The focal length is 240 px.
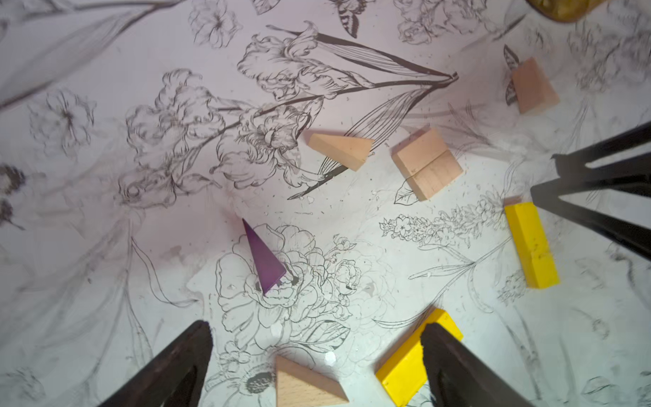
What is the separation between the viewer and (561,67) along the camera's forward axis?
37.0 centimetres

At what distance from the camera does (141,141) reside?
8.98 inches

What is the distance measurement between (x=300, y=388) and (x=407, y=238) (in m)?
0.17

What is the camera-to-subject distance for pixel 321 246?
0.25 metres

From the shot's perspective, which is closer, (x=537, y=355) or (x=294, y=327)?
(x=294, y=327)

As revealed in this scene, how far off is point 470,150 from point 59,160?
0.44 m

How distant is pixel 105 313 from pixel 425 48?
44.3cm

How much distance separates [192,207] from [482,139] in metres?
0.35

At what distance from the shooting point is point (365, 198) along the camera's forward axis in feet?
0.87

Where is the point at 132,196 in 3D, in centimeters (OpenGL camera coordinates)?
(-18.0, 0.6, -21.8)

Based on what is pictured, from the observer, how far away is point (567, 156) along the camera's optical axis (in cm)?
18.9

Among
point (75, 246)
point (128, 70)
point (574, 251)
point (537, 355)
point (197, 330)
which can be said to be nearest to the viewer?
point (197, 330)

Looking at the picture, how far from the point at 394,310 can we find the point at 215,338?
0.17 meters

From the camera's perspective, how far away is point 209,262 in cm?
22.1

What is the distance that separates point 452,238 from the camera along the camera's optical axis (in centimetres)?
27.8

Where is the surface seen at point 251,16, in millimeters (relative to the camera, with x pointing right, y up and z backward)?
(-88, 207, -278)

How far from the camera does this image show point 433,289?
26.2 cm

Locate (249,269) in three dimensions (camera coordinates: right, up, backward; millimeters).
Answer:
(-73, -58, -228)

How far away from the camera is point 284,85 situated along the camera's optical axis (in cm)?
27.0

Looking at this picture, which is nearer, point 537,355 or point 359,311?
point 359,311

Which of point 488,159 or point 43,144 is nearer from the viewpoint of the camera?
point 43,144

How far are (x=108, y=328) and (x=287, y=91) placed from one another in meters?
0.27

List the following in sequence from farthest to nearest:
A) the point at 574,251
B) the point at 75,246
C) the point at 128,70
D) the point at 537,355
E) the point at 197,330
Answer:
1. the point at 574,251
2. the point at 537,355
3. the point at 128,70
4. the point at 75,246
5. the point at 197,330
